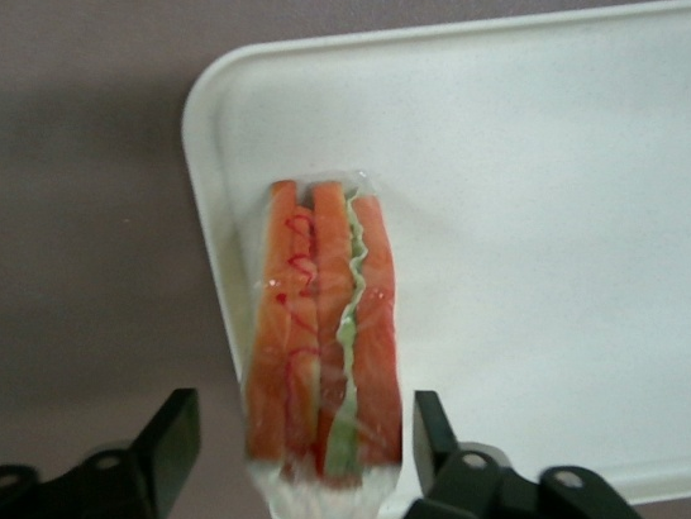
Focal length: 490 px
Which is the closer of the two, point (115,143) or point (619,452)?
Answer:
point (115,143)
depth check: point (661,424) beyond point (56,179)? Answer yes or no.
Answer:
Yes.
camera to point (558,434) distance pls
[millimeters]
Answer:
272
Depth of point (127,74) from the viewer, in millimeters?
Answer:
185
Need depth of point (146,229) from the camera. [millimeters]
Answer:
210
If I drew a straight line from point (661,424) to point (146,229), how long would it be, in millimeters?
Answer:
290
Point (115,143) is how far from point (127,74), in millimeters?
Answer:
28
